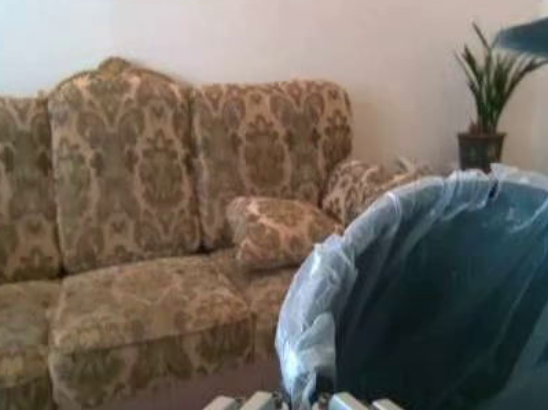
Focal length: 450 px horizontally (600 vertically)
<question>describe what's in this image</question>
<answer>A patterned sofa with a cushion stands against a pale wall, with a potted plant to the right and a dark bin with a translucent plastic liner in the foreground above the gripper tips.</answer>
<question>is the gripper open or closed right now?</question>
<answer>Looks open, fingers are apart</answer>
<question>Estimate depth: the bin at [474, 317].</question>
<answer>0.29 m</answer>
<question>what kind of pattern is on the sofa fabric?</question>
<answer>It has an ornate damask-style floral pattern in brown on a lighter tan background.</answer>
